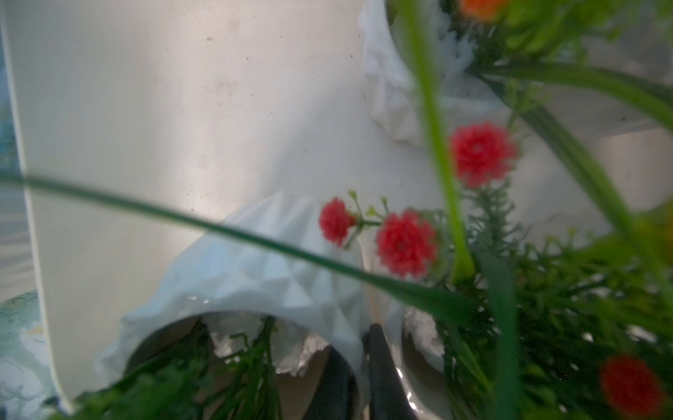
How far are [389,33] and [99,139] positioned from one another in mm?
226

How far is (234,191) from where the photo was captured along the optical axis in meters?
0.175

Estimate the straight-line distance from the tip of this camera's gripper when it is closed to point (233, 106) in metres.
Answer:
0.163

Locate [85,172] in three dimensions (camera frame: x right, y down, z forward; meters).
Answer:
(-0.206, -0.024, 0.182)

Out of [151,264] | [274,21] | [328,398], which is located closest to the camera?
[328,398]

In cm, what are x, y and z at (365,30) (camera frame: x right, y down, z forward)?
(0.6, -6.4, 9.3)

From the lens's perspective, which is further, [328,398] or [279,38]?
[279,38]

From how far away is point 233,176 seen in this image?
174 mm

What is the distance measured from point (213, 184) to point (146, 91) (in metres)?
0.081

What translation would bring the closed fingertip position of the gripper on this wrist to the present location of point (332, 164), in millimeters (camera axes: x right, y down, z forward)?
(-12, -79, 75)

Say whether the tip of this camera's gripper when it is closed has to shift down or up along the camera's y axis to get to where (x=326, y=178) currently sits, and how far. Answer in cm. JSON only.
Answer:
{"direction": "up", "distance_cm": 6.9}

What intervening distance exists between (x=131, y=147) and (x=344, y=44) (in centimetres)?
17.5

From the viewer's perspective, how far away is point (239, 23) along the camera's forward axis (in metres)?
0.163

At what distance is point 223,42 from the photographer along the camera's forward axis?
0.545ft

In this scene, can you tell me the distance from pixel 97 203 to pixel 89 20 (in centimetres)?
12.7

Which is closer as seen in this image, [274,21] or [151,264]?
[274,21]

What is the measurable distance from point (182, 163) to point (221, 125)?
0.132 ft

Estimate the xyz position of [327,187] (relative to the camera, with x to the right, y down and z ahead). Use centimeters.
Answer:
(-1.5, -1.2, 17.1)

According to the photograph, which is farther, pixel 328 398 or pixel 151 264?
pixel 151 264

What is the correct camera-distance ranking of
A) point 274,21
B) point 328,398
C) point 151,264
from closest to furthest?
point 328,398
point 274,21
point 151,264

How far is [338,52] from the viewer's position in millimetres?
162

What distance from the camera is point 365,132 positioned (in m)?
0.167

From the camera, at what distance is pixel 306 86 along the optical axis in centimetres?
16.6

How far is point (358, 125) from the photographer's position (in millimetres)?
167

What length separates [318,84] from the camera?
165mm

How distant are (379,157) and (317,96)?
60 mm

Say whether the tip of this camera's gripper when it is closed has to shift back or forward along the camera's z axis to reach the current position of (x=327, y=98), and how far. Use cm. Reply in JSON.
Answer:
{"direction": "forward", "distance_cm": 7.1}
